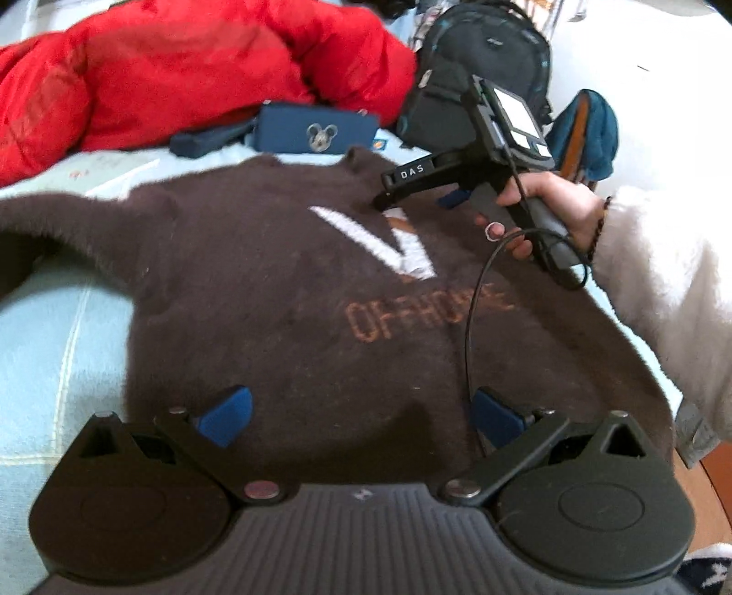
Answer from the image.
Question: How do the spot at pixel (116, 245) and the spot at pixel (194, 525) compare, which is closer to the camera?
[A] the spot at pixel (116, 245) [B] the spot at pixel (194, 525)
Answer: B

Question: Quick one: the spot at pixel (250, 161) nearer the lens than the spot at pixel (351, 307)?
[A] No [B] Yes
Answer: A

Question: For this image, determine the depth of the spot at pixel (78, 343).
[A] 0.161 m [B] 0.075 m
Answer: A

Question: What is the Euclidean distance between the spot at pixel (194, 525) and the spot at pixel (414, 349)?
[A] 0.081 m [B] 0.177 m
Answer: B

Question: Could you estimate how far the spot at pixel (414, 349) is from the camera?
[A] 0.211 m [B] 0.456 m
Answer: A

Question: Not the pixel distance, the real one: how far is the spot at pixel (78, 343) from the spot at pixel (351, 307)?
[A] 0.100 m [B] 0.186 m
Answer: B

